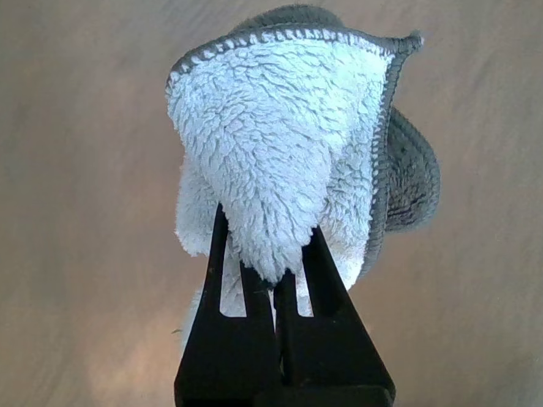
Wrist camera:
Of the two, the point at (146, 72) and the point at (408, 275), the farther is the point at (408, 275).
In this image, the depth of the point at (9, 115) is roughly 28.2 cm.
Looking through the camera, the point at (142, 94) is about 29.6 cm away.
